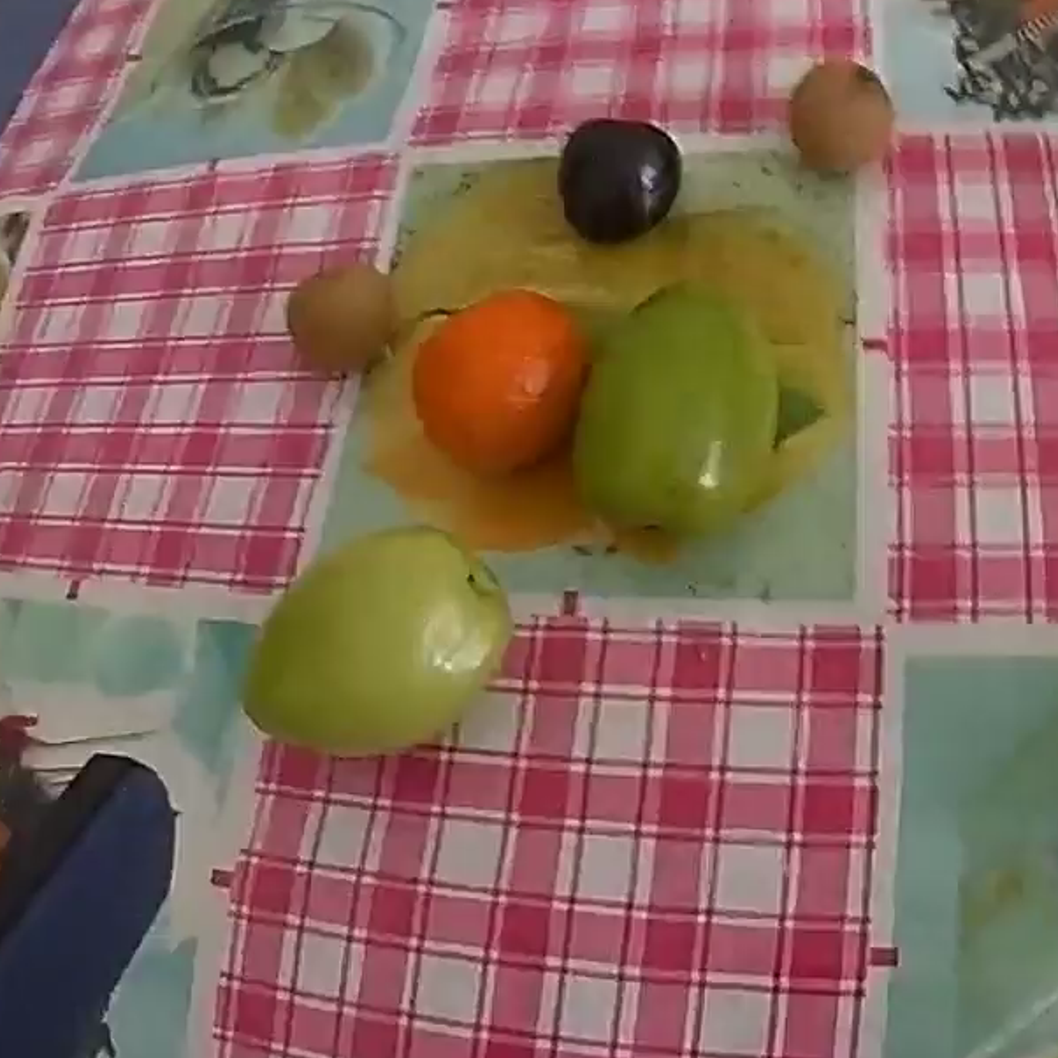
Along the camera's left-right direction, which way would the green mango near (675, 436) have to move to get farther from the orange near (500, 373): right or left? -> right
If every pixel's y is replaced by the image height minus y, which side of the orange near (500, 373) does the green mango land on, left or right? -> right
